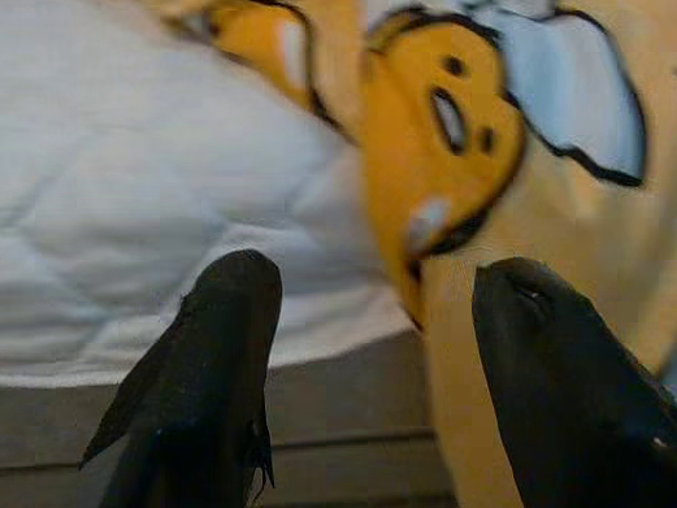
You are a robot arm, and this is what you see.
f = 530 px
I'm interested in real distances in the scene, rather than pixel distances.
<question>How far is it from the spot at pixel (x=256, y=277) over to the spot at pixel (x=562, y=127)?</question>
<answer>~20.8 cm</answer>
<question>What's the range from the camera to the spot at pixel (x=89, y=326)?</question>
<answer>~37.0 cm</answer>
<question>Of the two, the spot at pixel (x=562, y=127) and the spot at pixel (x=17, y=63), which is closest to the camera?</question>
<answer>the spot at pixel (x=562, y=127)</answer>
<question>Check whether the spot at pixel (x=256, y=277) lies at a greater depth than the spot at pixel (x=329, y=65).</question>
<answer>nope</answer>
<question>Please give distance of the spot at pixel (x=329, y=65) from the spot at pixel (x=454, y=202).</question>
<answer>~12.0 cm</answer>
